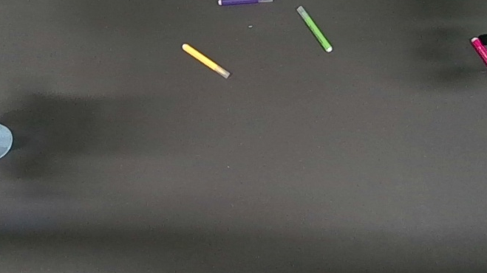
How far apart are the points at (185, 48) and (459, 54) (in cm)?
63.0
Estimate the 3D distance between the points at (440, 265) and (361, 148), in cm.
26.9
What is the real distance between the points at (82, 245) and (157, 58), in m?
0.440
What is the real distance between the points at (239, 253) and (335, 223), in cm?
20.9
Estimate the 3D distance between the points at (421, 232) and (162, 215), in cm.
52.9
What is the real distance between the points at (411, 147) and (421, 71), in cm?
18.3
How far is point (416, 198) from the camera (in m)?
1.001
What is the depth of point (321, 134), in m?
1.057
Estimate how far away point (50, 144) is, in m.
1.073
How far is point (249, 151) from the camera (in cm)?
105.4
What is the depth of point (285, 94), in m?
1.092
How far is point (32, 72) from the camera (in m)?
1.139
